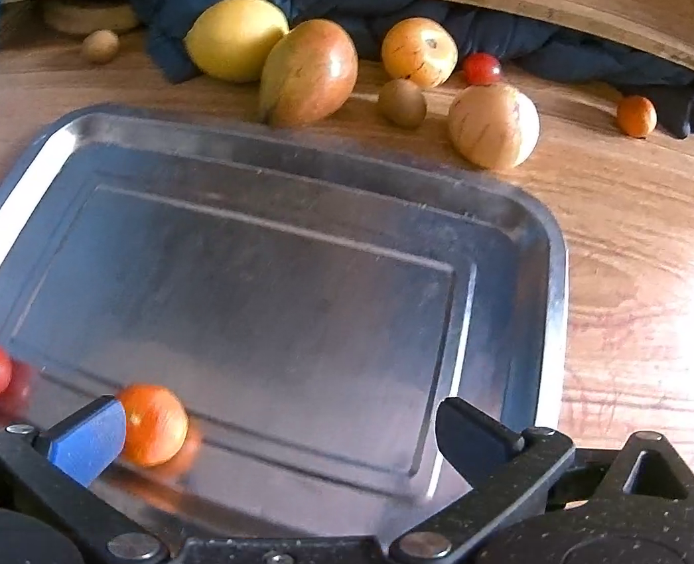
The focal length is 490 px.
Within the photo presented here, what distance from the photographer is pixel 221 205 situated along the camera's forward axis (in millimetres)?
247

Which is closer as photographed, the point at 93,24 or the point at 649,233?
the point at 649,233

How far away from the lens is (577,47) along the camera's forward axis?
0.29 metres

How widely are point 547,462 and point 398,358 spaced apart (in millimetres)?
133

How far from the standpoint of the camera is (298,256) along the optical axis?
0.772ft

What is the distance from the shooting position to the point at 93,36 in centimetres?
29.3

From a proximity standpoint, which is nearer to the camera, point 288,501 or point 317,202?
point 288,501

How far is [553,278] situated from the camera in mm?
221

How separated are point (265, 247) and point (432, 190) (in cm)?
8.9

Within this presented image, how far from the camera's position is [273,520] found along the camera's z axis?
17.7 cm

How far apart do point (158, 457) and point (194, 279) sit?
88mm

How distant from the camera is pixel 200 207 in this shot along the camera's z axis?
0.807 ft

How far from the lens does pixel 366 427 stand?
0.649ft

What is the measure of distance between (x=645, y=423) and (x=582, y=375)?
4.3 cm

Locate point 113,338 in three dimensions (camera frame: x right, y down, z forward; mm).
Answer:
(-106, 26, 209)

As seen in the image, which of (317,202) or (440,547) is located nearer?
(440,547)

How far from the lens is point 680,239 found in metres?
0.26

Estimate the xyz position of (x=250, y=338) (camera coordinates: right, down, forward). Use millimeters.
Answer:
(-42, 25, 214)

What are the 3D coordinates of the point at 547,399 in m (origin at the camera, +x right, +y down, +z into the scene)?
(0.085, 0.048, 0.193)

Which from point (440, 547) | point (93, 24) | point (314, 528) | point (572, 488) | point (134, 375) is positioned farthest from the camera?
point (93, 24)

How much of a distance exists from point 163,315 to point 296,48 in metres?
0.16

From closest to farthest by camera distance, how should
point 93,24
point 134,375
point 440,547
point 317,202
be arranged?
point 440,547
point 134,375
point 317,202
point 93,24

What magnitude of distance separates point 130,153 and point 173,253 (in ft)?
0.26
